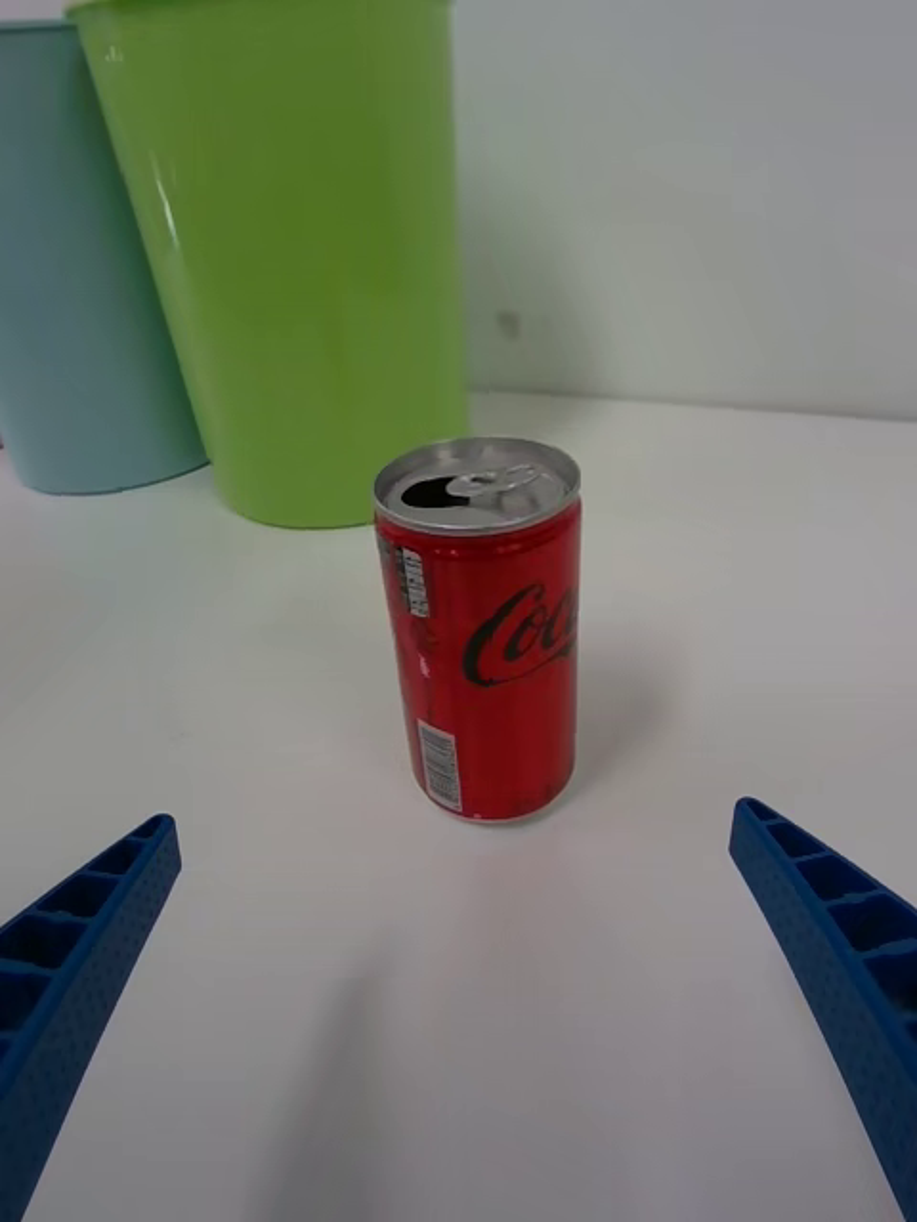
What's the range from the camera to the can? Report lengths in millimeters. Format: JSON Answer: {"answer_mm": 179}
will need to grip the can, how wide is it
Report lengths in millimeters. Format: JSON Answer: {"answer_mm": 49}
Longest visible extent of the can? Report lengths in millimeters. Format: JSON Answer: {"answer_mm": 109}
